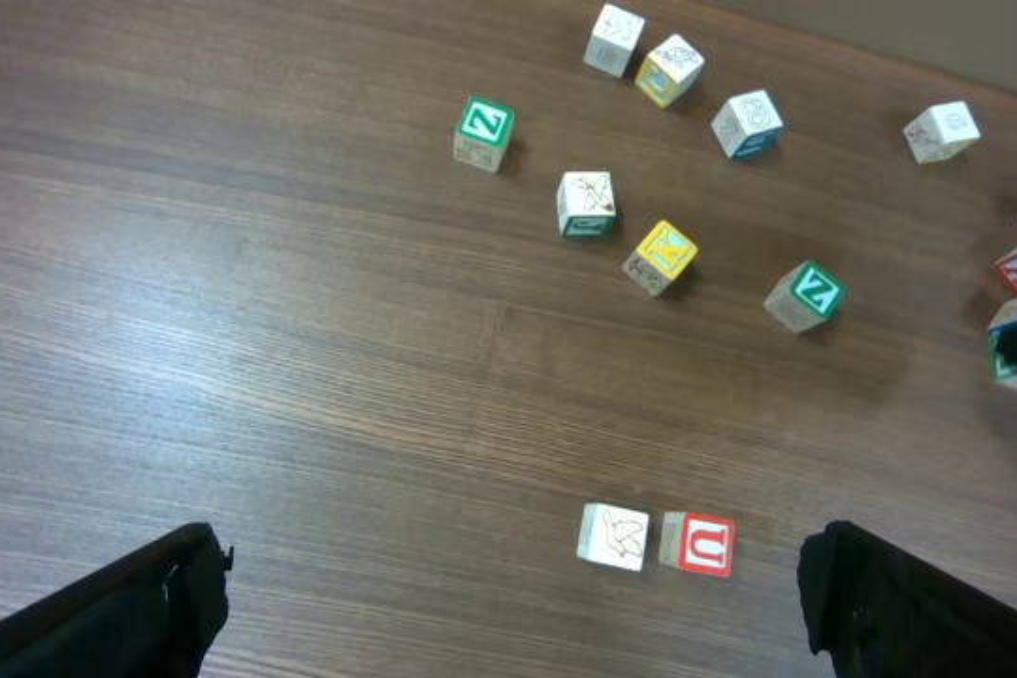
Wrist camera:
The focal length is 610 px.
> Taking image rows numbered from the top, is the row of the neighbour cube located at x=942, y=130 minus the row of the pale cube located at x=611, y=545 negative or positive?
Negative.
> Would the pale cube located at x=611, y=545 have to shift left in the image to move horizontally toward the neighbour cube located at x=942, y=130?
No.
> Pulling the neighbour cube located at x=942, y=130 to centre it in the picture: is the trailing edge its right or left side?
Right.
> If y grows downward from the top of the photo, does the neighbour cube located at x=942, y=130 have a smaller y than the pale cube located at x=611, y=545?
Yes.
